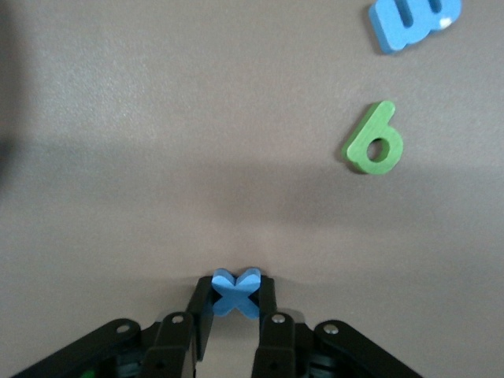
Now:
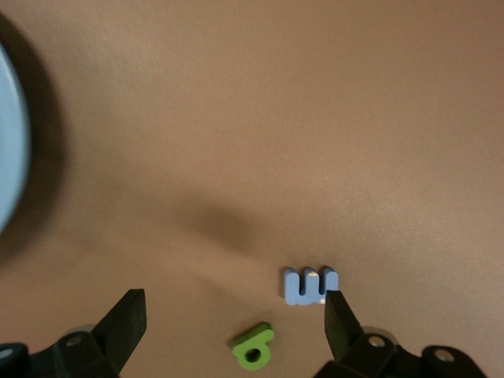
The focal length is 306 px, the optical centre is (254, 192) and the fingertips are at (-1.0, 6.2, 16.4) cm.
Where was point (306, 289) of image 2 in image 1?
[412, 15]
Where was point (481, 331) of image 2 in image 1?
out of view
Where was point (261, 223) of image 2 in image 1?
out of view
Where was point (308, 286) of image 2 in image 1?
[413, 8]
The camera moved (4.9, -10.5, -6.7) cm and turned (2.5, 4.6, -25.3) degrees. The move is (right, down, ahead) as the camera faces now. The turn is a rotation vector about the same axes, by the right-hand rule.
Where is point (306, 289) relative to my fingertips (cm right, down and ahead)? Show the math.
In image 1: (412, 15)
Lens distortion: small
With the camera's turn undone = (412, 15) rotated by (-2.5, -4.6, 25.3) degrees = (433, 113)
Disparity in y = 113 - 289 = -176 px
Pixels from centre = 113 - 192 = -79 px
Depth = (focal length * move down - pixels from centre * move ahead) / disparity = (306 * (-10.5) - (-79) * (-6.7)) / (-176) = (-3213 - 529.3) / (-176) = -3742.3 / (-176) = 21.3 cm
Right of the camera = (x - centre x) * depth / focal length = (306 - 254) * 21.3 / 306 = 3.6 cm
Down from the camera = (y - centre y) * depth / focal length = (289 - 192) * 21.3 / 306 = 6.8 cm
Offset = (right, down, depth) - fingertips = (3.6, 6.8, 21.3) - (-1.0, 6.2, 16.4) = (4.6, 0.6, 4.9) cm
Between the fingers? no
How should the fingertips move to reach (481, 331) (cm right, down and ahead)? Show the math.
In image 1: out of view, so can't triangulate
Estimated depth ~ 23.3 cm
Right of the camera ~ 17.5 cm
Down from the camera ~ 10.7 cm
Offset = (right, down, depth) - fingertips = (17.5, 10.7, 23.3) - (-1.0, 6.2, 16.4) = (18.5, 4.5, 6.9) cm
Between the fingers? no
